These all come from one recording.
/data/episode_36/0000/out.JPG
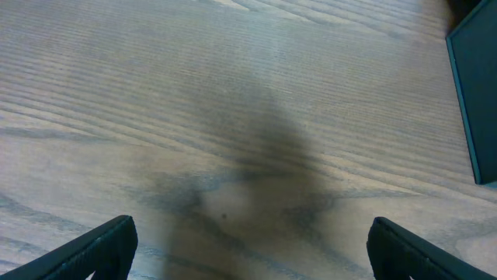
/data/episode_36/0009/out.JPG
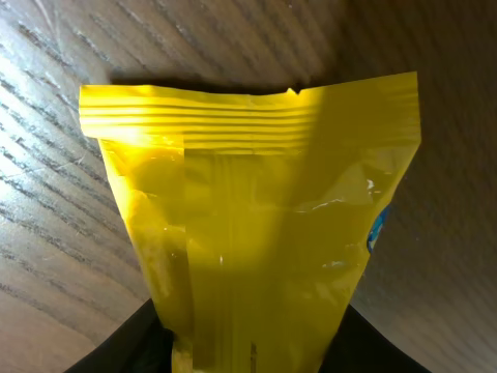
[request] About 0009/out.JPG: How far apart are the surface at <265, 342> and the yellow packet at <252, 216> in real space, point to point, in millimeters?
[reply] 25
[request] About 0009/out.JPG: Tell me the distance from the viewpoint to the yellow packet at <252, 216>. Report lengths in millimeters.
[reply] 69
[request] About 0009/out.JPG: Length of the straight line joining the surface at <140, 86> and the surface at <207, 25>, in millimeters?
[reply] 18
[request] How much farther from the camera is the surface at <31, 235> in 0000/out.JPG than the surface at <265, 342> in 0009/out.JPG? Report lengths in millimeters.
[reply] 103
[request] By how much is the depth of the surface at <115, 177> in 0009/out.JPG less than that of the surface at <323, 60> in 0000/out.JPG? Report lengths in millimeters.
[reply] 187
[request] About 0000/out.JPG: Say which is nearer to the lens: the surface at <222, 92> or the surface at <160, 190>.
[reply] surface at <160, 190>
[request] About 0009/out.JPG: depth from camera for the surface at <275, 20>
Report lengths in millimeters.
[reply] 69
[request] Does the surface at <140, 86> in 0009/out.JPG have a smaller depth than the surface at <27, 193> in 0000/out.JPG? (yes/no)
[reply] Yes
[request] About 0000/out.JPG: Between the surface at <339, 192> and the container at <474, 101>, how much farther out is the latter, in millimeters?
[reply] 34
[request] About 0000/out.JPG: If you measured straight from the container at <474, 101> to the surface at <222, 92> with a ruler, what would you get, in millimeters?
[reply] 236
